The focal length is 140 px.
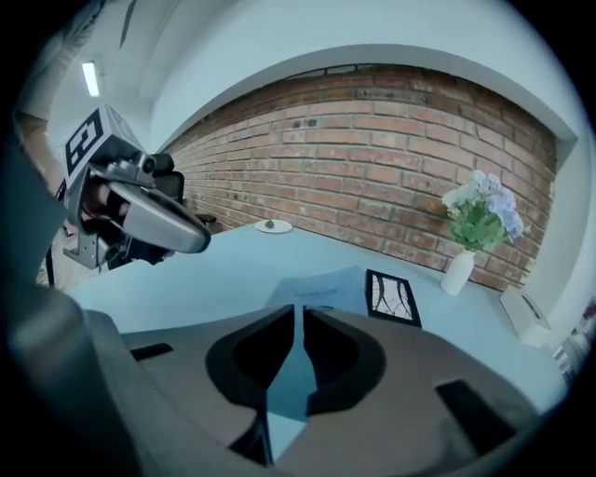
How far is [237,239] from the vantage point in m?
0.45

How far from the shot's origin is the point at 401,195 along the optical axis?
382 mm

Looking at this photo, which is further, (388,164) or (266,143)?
(266,143)

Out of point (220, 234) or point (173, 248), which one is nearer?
point (173, 248)

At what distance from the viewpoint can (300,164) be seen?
53.1cm

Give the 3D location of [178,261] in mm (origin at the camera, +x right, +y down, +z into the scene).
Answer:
(-308, 64, 295)

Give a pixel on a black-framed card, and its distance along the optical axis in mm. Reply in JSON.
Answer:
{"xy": [392, 297], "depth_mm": 243}

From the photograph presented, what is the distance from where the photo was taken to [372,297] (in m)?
0.24

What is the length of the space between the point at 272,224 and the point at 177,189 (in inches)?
38.31

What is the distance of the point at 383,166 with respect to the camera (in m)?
0.39

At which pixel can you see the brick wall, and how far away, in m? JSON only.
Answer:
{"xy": [372, 149], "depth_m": 0.387}

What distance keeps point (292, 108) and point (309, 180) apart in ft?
1.08

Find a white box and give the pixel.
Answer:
(526, 312)

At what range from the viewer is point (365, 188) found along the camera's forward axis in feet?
1.43

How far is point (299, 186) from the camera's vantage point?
1.839 ft

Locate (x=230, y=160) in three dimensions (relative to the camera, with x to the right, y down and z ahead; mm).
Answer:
(-405, -454, 737)

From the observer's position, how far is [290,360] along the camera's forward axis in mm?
144

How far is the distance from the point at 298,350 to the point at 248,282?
0.16 metres

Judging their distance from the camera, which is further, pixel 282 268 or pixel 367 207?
pixel 367 207

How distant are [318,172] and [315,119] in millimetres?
214
